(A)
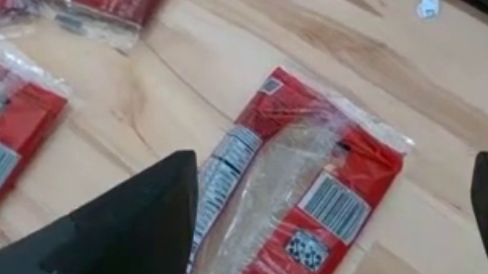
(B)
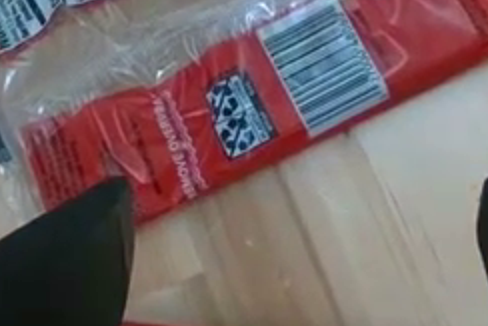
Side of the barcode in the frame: right.
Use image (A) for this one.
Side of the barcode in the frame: right.
